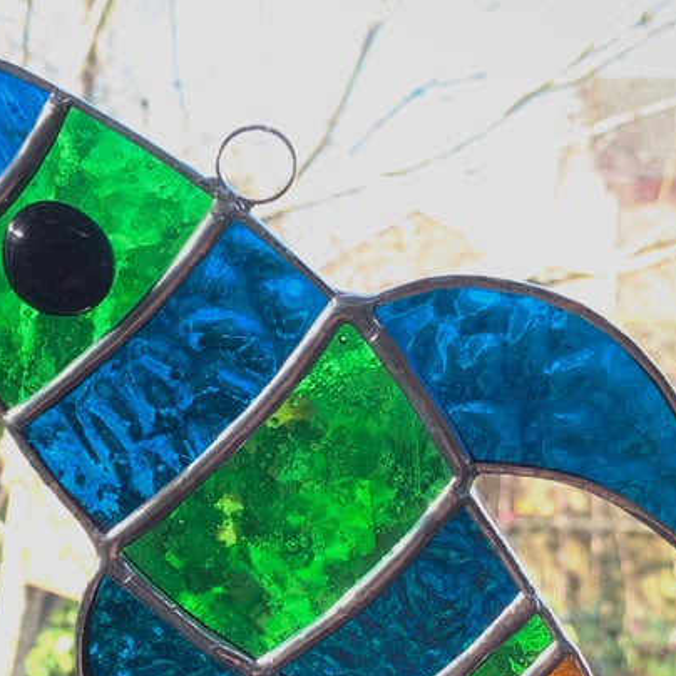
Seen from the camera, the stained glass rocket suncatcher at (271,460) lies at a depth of 35 cm.
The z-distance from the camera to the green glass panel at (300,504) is 36 cm.
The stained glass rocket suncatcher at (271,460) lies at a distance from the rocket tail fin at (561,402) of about 6 cm.
